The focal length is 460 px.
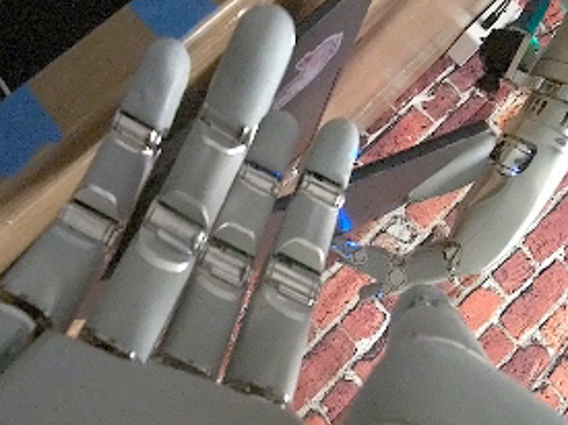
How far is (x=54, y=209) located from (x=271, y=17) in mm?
105

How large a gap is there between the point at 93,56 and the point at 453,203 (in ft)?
3.196

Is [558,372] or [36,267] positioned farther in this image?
[558,372]

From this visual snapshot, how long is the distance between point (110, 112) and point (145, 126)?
4.8 centimetres

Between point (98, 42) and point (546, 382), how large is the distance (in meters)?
1.065

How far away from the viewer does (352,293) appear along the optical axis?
36.78 inches

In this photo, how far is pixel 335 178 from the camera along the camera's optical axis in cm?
13.1

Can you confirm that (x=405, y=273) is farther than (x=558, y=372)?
No

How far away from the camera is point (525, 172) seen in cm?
34.6

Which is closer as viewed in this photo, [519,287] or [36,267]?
[36,267]

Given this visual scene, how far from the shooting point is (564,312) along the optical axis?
3.347 ft

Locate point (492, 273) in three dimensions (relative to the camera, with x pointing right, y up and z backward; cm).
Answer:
(41.2, -12.1, -100.7)

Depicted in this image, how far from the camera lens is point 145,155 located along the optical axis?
0.352 feet

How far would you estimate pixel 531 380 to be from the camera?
38.05 inches

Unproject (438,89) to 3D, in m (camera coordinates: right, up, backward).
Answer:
(0.331, 0.246, -1.124)

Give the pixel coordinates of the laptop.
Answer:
(337, 42)

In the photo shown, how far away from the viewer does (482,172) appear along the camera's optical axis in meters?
0.359

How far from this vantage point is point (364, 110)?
750 millimetres
